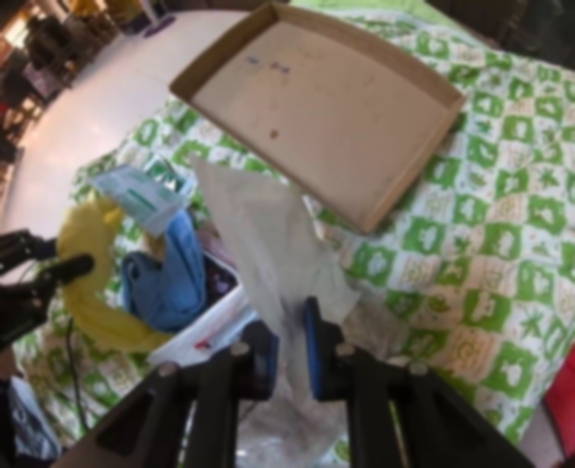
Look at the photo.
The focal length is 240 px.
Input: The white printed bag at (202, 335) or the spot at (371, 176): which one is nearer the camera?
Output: the white printed bag at (202, 335)
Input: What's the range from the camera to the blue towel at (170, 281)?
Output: 19.3 centimetres
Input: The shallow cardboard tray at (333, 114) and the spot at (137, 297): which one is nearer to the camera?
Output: the spot at (137, 297)
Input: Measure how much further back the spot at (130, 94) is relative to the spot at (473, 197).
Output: 82.0 centimetres
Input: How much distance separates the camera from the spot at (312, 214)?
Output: 22.7 centimetres
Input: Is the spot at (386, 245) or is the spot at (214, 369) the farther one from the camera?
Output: the spot at (386, 245)
